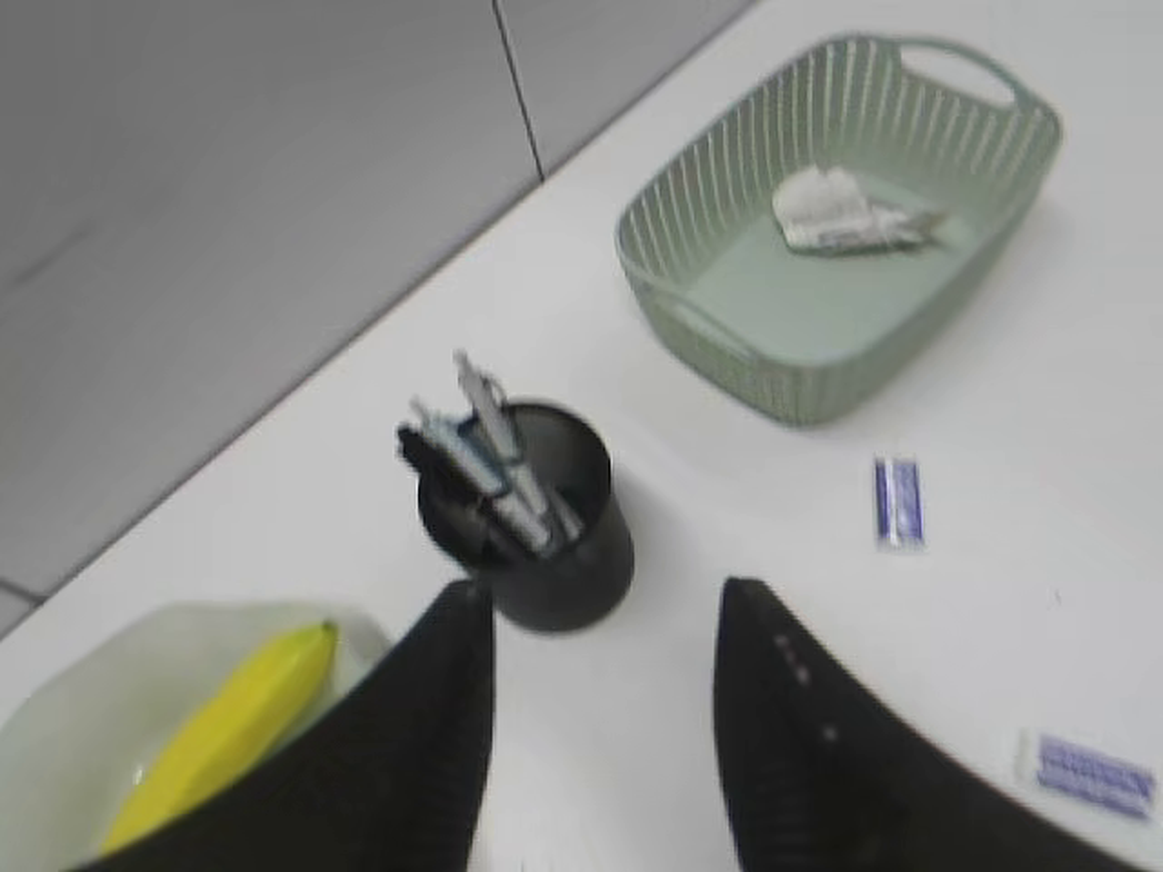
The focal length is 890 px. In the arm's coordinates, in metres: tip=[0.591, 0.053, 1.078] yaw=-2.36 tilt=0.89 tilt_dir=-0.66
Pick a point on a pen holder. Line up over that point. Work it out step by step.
Pen holder: pixel (547, 547)
Spot straight below the gripper: (708, 829)
Offset right in the picture ≈ -0.059 m
Offset up in the picture ≈ 0.107 m
Picture right, in the arm's axes = (cos(yaw), sin(yaw)) = (cos(-2.36), sin(-2.36)) = (-0.710, -0.704)
Picture up, in the arm's axes = (-sin(yaw), cos(yaw)) = (0.704, -0.710)
Move = offset right × picture right + offset up × picture up = -0.059 × (-0.710, -0.704) + 0.107 × (0.704, -0.710) = (0.117, -0.034) m
New position = tip + move = (0.591, 0.053) + (0.117, -0.034) = (0.708, 0.019) m
Length of the move = √(0.117² + (-0.034)²) = 0.122 m
Lined up already (within 0.02 m)? 0.122 ≥ 0.02, so no
